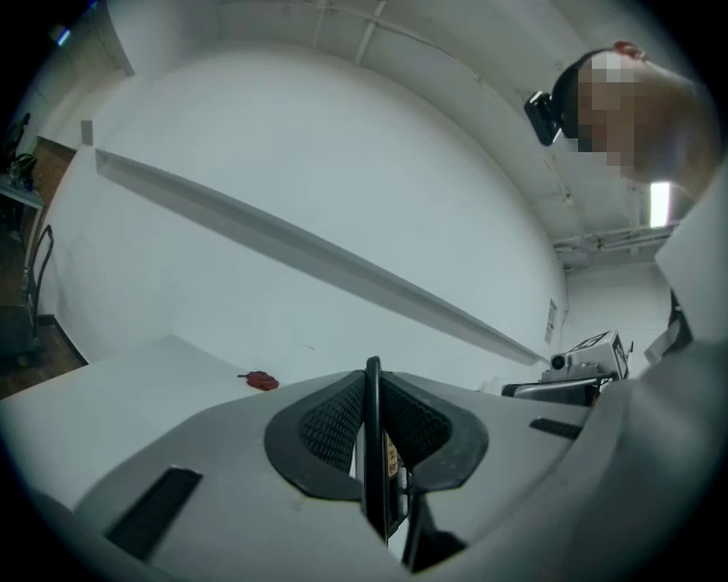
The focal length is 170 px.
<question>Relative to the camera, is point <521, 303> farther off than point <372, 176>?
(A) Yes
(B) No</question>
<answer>A</answer>
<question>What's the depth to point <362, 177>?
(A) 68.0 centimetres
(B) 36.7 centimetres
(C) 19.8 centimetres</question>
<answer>A</answer>
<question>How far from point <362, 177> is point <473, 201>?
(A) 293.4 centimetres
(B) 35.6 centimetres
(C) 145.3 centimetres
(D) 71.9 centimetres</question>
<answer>D</answer>
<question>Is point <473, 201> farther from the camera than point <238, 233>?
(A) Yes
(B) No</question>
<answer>A</answer>
